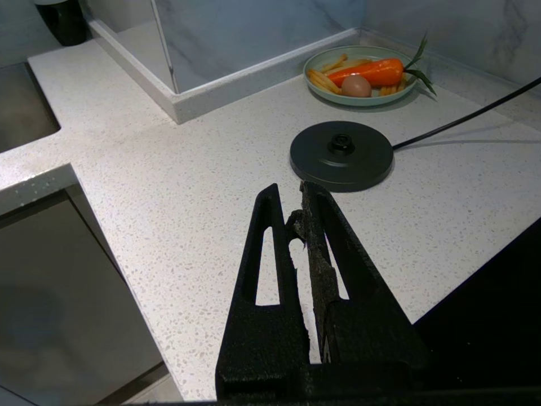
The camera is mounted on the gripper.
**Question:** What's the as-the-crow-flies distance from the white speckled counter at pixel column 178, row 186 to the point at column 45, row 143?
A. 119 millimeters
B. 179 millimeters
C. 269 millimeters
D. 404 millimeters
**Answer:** C

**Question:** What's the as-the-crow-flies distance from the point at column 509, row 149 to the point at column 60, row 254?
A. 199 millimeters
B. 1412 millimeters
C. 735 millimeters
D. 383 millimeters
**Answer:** C

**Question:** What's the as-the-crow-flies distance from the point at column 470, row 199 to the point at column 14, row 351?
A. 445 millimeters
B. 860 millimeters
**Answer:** B

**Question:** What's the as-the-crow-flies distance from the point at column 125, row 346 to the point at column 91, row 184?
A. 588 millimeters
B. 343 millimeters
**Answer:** A

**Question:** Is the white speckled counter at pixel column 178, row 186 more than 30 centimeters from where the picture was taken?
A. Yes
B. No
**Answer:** A

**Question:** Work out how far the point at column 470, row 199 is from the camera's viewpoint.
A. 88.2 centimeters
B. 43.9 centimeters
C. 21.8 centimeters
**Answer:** B

